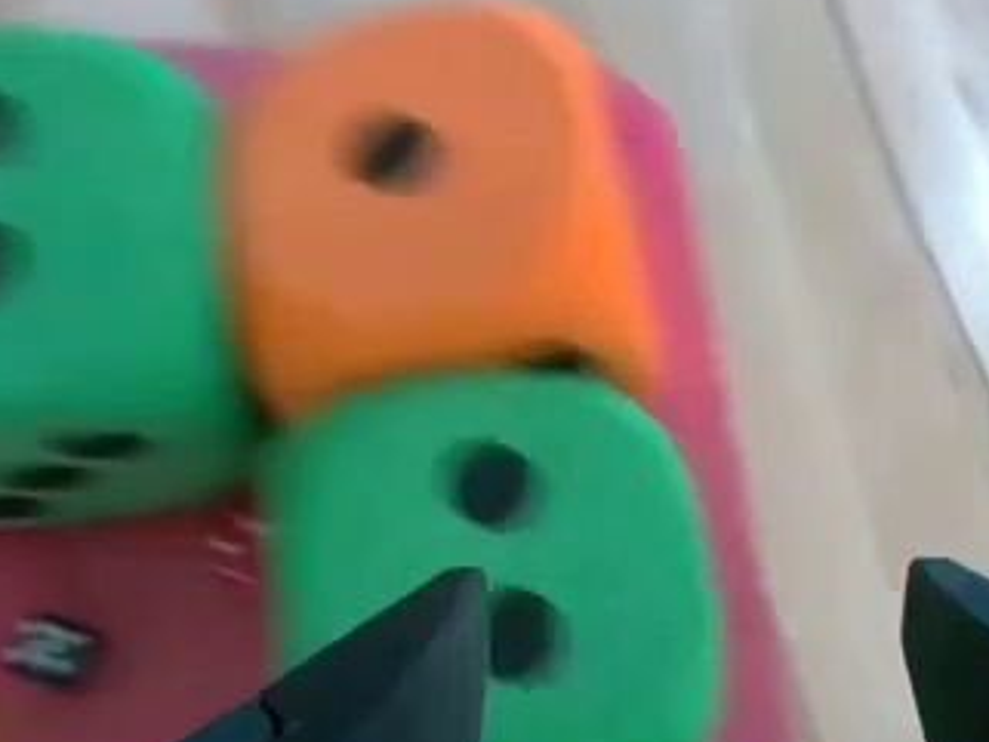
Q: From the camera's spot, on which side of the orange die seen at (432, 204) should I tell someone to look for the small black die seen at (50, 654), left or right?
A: left
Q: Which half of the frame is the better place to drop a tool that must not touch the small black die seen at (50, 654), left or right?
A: right
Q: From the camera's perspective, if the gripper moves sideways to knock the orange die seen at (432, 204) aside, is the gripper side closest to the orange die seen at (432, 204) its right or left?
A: left
